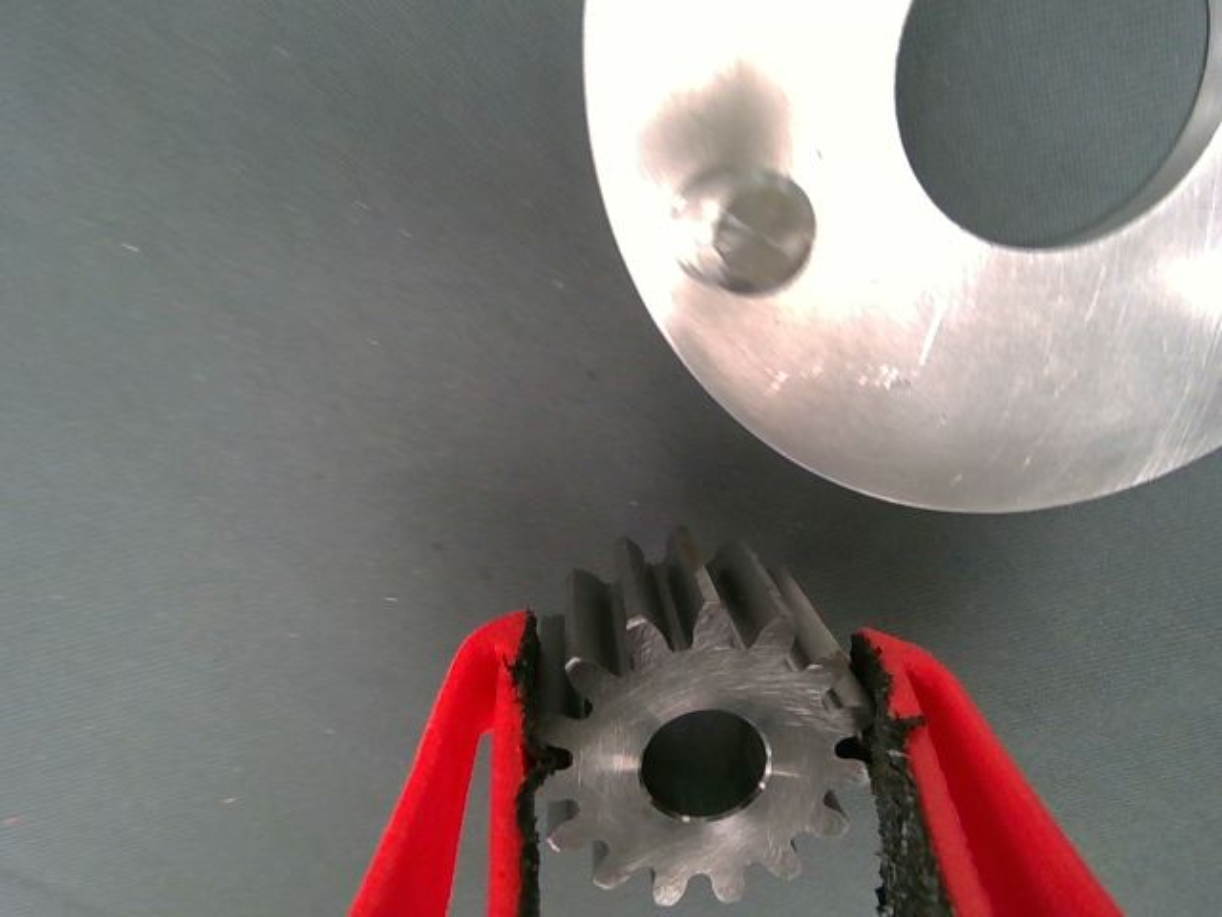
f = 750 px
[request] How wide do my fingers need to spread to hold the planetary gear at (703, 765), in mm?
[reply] About 37 millimetres.
